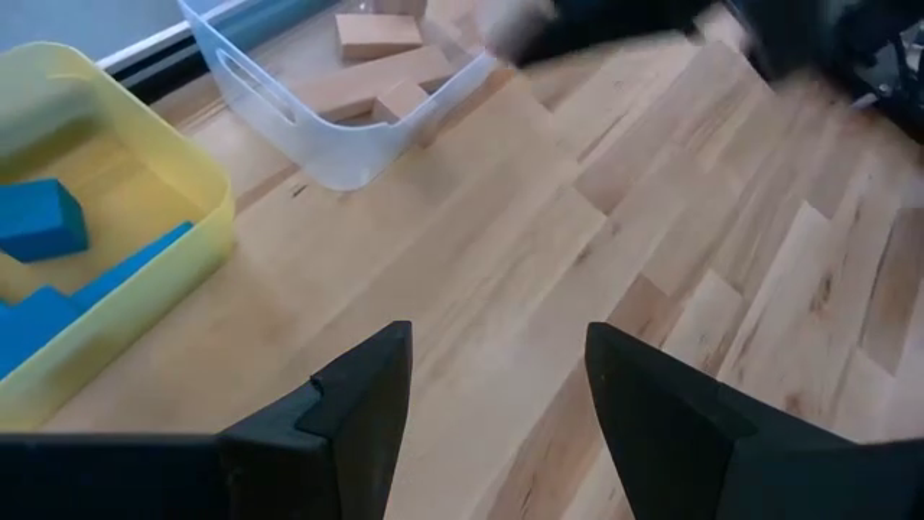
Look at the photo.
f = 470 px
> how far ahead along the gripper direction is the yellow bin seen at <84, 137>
18.1 cm.
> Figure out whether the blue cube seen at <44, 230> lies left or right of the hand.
Left.
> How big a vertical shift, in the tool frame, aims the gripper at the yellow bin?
Up: 3.3 cm.
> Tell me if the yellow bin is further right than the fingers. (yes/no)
No.
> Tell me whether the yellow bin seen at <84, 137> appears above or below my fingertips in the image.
Above.
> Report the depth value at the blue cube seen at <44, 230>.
22.5 cm.
